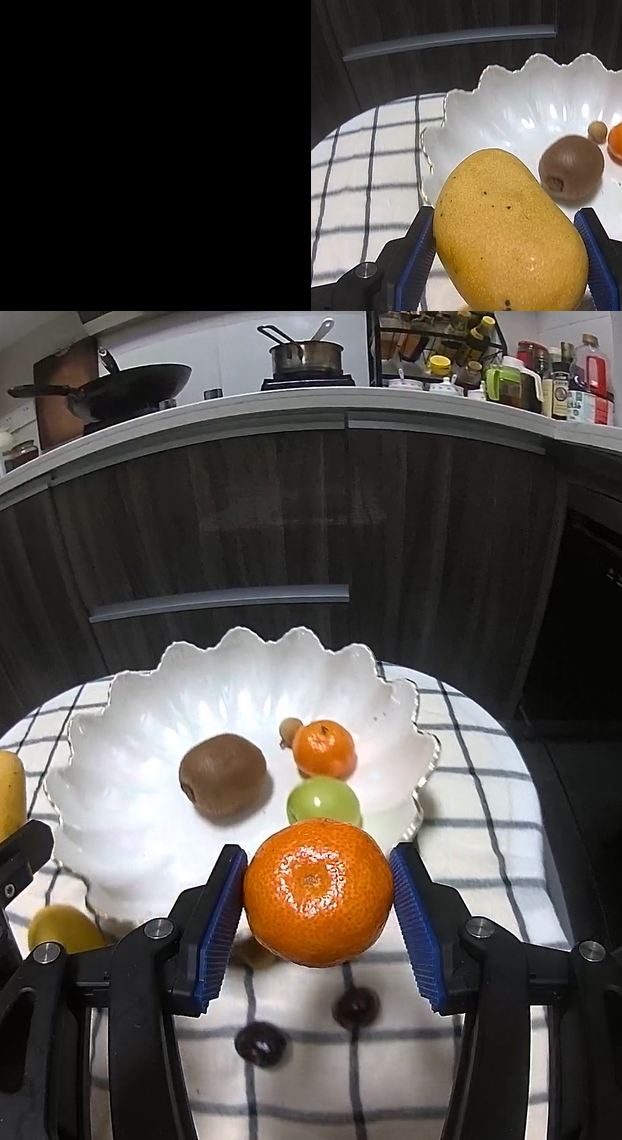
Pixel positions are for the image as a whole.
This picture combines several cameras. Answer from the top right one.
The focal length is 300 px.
How much farther off is point (x=616, y=198) than the yellow mango @ (x=508, y=240)? Give it in millimetres. A rough figure will do. Leave out the unit.
173
How much farther off is the kiwi @ (x=571, y=166) than point (x=509, y=199)? Give it in millimetres. A rough figure will do. Leave out the unit.
146
How much farther off is point (x=324, y=113) than point (x=317, y=217)? Give it in millimetres. A rough figure will do. Leave out the unit.
613
